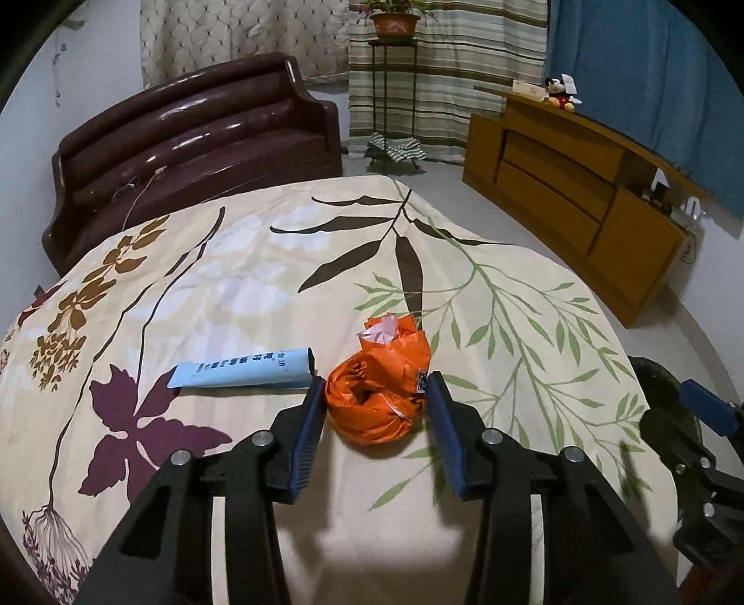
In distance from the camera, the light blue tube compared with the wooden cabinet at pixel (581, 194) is closer.
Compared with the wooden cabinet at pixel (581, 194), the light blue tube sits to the left in the photo.
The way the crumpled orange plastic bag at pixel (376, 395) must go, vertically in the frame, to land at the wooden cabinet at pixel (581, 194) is up.
